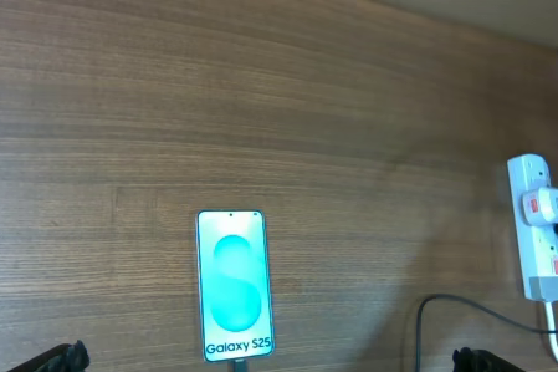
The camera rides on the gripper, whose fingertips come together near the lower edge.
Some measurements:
Q: The phone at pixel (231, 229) is on the left or the right of the end effector?
A: Left.
Q: What is the depth gap between the gripper fingertips and the phone, along the approach direction only?
A: 29.1 centimetres.
